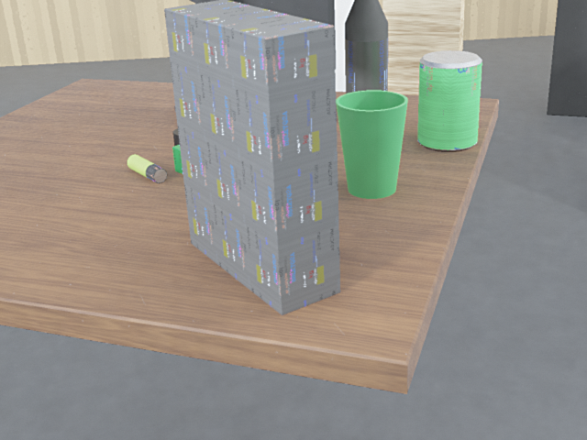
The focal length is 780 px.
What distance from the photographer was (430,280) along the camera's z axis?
0.675m

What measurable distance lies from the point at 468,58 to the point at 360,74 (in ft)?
0.540

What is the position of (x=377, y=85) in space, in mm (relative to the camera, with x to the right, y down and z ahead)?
(113, -182, 1050)

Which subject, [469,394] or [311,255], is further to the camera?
[469,394]

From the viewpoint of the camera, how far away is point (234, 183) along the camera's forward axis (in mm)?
641

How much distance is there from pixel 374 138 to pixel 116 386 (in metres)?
0.998

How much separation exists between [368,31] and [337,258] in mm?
467

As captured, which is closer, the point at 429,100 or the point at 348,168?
the point at 348,168

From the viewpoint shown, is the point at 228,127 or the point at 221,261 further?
the point at 221,261

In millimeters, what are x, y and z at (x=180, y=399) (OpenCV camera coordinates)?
(-225, 356, 1540)

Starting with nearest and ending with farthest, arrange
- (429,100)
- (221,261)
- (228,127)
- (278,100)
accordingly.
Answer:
(278,100) < (228,127) < (221,261) < (429,100)

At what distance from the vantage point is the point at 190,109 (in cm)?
67.5

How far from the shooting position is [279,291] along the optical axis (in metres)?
0.626

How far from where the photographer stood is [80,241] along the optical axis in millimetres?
777

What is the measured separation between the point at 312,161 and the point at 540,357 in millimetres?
1177

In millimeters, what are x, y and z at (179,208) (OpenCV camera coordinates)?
(-123, -12, 839)

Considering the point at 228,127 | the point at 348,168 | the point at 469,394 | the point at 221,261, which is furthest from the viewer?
the point at 469,394

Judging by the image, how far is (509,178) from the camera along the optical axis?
247.3cm

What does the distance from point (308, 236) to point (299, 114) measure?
10.3 centimetres

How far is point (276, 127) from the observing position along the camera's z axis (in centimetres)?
56.8

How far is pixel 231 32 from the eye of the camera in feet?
1.887

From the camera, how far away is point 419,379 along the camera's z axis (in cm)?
156.3

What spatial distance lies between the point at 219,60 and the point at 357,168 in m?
0.264
